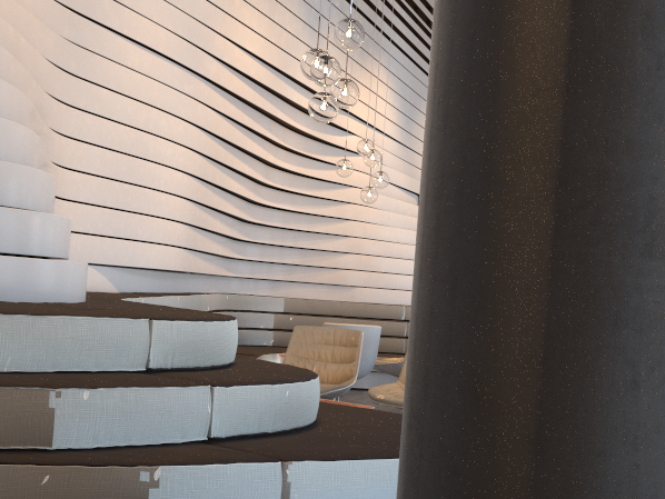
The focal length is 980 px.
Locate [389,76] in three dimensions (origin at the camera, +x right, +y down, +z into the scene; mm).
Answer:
(675, -2000, 11559)

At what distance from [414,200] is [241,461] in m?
10.2

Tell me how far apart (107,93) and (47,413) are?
153 inches

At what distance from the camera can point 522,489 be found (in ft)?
3.08

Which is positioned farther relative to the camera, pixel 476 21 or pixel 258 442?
pixel 258 442

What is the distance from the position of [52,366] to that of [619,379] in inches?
91.1

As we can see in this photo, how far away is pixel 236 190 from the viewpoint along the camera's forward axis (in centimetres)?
868

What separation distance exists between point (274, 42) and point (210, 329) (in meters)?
5.49

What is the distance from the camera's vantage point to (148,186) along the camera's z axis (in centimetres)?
673

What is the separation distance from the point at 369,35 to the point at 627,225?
33.3 feet

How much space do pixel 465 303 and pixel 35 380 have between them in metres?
2.02

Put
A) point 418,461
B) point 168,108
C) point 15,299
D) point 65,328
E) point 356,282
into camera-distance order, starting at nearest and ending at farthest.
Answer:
1. point 418,461
2. point 65,328
3. point 15,299
4. point 168,108
5. point 356,282

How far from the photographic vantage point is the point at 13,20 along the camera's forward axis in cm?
505

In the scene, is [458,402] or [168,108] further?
[168,108]

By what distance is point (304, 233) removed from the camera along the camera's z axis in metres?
10.5

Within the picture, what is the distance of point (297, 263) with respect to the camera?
10.5 m

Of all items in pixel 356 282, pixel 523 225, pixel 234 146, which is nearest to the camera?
pixel 523 225

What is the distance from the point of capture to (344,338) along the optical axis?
23.1 feet

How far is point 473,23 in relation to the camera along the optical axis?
1.02 metres

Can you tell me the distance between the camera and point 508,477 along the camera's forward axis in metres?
0.95

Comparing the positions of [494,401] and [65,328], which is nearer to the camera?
[494,401]

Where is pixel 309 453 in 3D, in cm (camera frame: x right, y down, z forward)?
(-7, 61, 289)

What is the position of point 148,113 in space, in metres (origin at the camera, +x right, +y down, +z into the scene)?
(-1.21, -0.88, 6.69)
